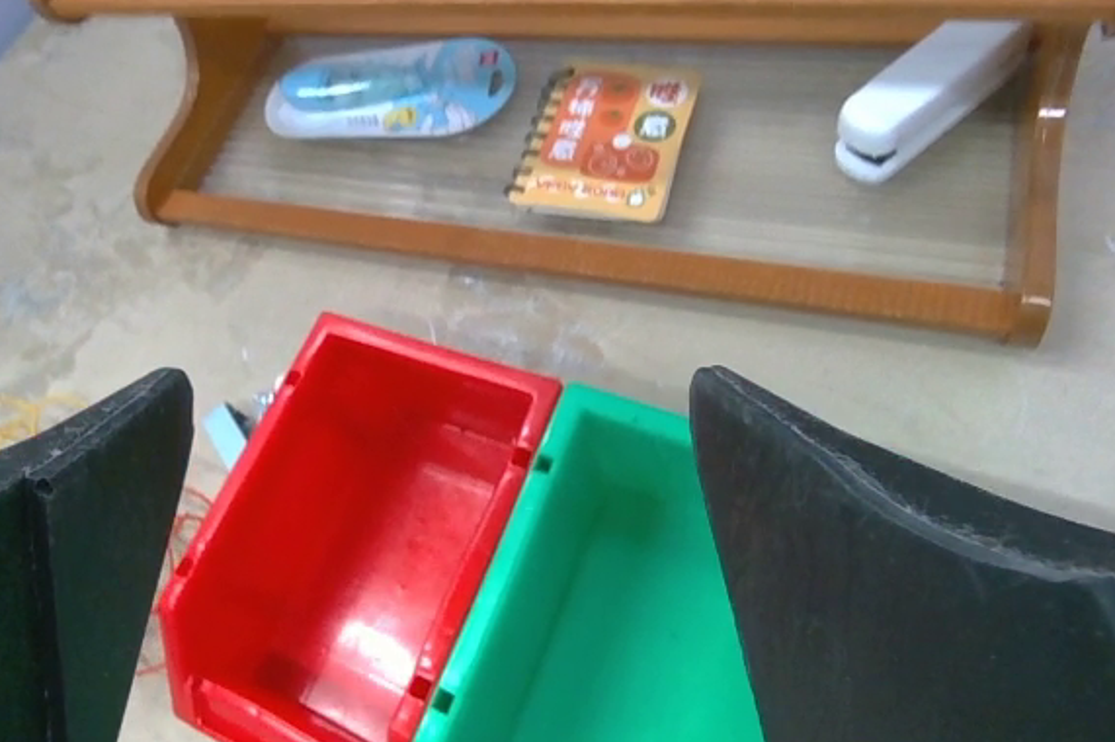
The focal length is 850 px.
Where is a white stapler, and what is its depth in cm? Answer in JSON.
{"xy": [946, 77], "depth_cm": 37.8}
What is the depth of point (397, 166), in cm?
51.7
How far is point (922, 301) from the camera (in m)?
0.363
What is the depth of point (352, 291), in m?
0.491
